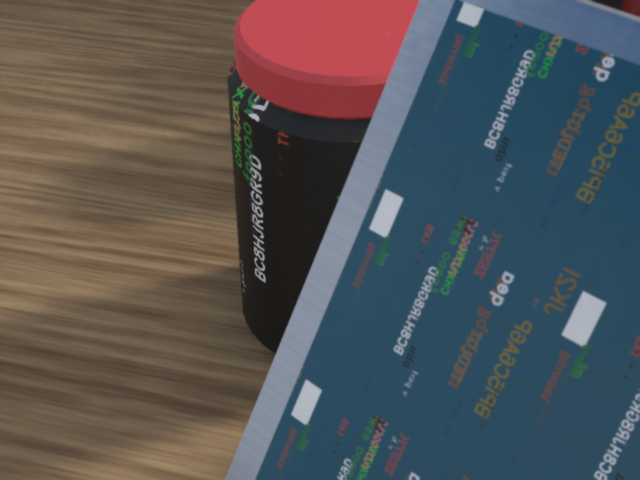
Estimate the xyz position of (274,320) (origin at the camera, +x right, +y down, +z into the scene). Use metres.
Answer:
(-0.017, 0.030, 0.333)

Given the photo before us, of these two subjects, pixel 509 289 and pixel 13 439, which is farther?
pixel 13 439

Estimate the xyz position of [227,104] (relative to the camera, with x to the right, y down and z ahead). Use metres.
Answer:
(-0.052, -0.077, 0.498)

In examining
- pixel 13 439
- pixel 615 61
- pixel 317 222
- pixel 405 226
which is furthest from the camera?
pixel 13 439

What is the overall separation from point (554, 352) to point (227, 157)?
0.29 m

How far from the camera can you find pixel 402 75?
0.21m

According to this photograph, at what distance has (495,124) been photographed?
196 mm

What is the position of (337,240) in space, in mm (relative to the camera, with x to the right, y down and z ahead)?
(4, 0, 219)

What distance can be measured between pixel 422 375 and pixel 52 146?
317mm

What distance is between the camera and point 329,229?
8.69 inches

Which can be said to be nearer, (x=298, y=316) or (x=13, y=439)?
(x=298, y=316)

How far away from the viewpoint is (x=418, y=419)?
206 mm

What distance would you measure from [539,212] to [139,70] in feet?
1.25

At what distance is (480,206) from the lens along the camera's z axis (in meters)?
0.20

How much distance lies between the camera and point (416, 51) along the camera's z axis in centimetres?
20.8

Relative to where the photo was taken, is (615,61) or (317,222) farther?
(317,222)

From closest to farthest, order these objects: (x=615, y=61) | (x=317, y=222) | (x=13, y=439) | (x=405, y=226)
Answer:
(x=615, y=61), (x=405, y=226), (x=317, y=222), (x=13, y=439)

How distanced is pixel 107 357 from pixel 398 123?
19.0cm

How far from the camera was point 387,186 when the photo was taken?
21.1cm

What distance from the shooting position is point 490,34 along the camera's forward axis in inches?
7.75

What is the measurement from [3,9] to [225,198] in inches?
10.38

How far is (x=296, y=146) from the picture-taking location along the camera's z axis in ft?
0.90

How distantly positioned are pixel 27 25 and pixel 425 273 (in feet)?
1.47
